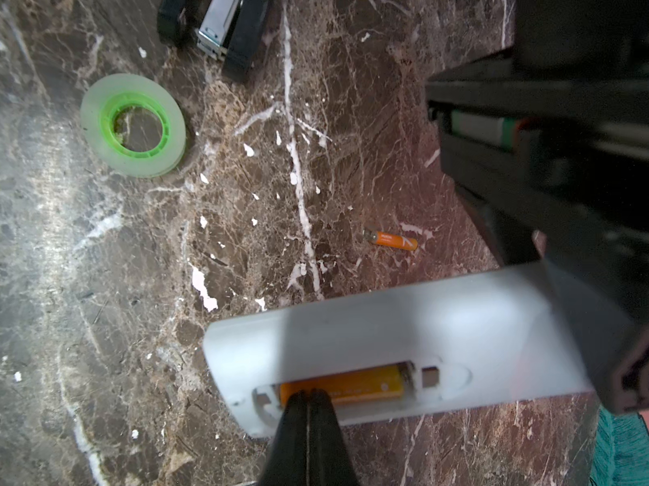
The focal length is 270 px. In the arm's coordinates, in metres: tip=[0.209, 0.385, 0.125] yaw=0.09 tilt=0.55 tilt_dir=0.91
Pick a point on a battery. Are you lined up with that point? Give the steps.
Battery: at (345, 385)
Where the gripper would land: (243, 315)
Error right in the image: about 0.013 m
Error up in the image: about 0.009 m, after correcting for the viewing angle (in raw pixels, the point is below the landing spot)
Image right, in the arm's axes = (cos(yaw), sin(yaw)) = (cos(0.09), sin(0.09)) = (0.996, 0.090)
Image up, in the arm's axes = (-sin(yaw), cos(yaw)) = (-0.090, 0.996)
Move = error right * image right + error up * image up = 0.013 * (0.996, 0.090) + 0.009 * (-0.090, 0.996) = (0.012, 0.010) m
New position = tip + move = (0.209, 0.385) + (0.012, 0.010) = (0.221, 0.395) m
Distance to move = sqrt(0.012^2 + 0.010^2) = 0.016 m
Lined up (within 0.02 m)? 0.016 < 0.02, so yes
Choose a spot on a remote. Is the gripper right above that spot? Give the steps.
Remote: at (405, 337)
Where the gripper would land: (243, 315)
Error right in the image: about 0.022 m
Error up in the image: about 0.029 m, after correcting for the viewing angle (in raw pixels, the point is below the landing spot)
Image right, in the arm's axes = (cos(yaw), sin(yaw)) = (cos(0.09), sin(0.09)) = (0.996, 0.090)
Image up, in the arm's axes = (-sin(yaw), cos(yaw)) = (-0.090, 0.996)
Move = error right * image right + error up * image up = 0.022 * (0.996, 0.090) + 0.029 * (-0.090, 0.996) = (0.019, 0.031) m
New position = tip + move = (0.209, 0.385) + (0.019, 0.031) = (0.228, 0.416) m
Distance to move = sqrt(0.019^2 + 0.031^2) = 0.036 m
Lined up (within 0.02 m)? 0.036 >= 0.02, so no
